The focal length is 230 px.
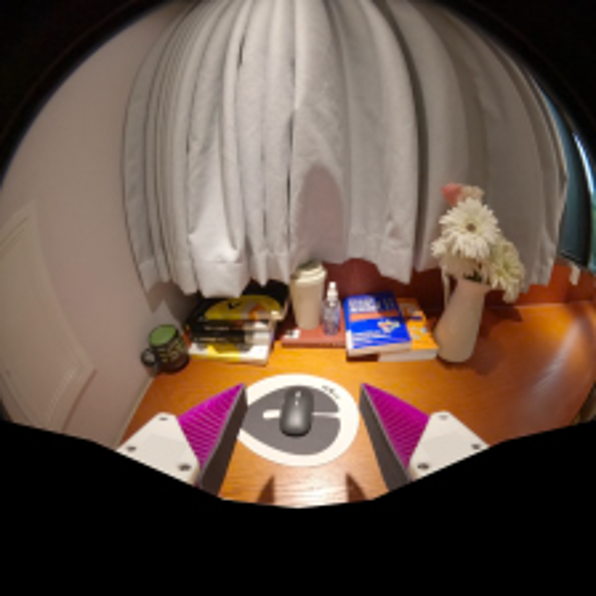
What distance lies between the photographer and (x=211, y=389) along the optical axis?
1.530ft

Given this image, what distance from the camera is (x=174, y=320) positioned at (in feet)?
1.967

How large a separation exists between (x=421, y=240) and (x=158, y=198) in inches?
23.28

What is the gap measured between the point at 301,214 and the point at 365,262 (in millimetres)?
263

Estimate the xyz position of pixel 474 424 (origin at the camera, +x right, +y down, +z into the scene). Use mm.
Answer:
(357, 257, 304)

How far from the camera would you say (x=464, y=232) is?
30.0cm

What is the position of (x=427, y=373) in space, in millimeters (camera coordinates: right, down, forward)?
(291, 173, 449)

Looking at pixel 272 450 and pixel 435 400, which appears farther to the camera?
pixel 435 400

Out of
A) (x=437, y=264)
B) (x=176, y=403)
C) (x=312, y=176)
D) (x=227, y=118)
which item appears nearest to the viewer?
(x=227, y=118)

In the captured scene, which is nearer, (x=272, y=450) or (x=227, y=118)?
(x=227, y=118)

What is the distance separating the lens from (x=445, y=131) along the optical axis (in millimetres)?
304

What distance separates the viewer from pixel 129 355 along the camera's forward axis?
41.5cm

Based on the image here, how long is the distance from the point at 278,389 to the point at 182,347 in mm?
256

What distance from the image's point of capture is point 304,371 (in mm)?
502

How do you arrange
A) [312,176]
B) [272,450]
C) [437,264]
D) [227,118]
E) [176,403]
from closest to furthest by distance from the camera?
1. [227,118]
2. [272,450]
3. [312,176]
4. [176,403]
5. [437,264]

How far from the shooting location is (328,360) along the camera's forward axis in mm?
525

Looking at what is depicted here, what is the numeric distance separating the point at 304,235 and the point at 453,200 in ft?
1.006

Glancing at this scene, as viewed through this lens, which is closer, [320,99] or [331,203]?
[320,99]

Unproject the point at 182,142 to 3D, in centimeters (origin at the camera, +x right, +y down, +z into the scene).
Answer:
(-21.3, -28.4, 31.4)

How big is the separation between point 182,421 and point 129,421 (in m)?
0.485

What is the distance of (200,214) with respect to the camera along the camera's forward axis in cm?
38.8

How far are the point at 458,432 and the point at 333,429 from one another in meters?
0.348

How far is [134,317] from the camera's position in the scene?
0.443 m
